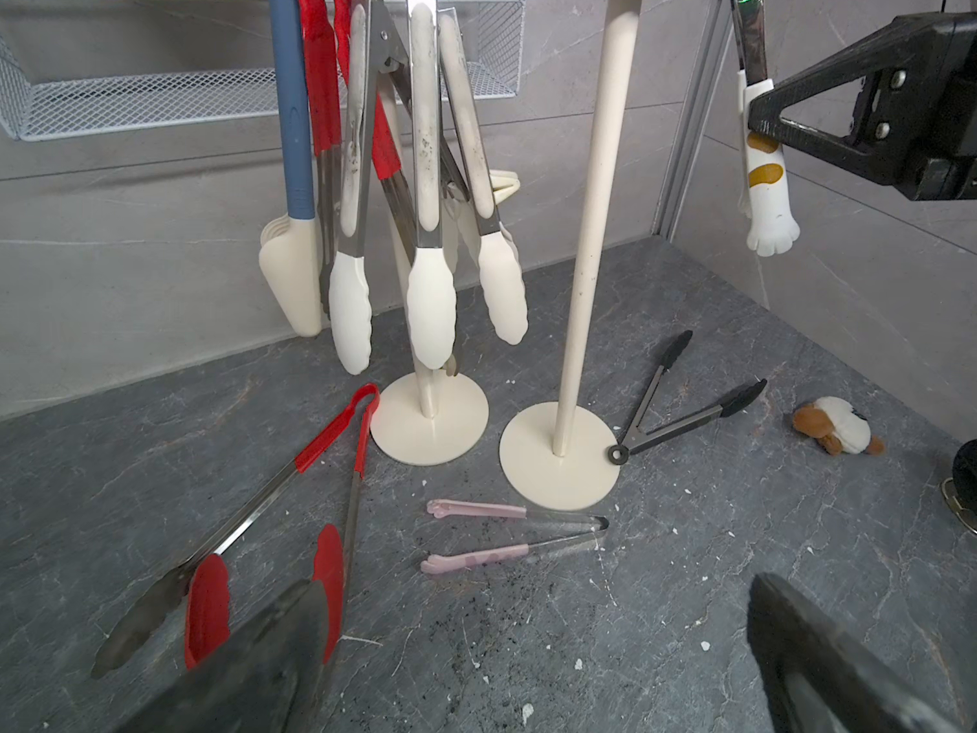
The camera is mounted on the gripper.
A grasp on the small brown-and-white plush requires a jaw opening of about 6 centimetres.
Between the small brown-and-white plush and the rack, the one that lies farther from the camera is the small brown-and-white plush.
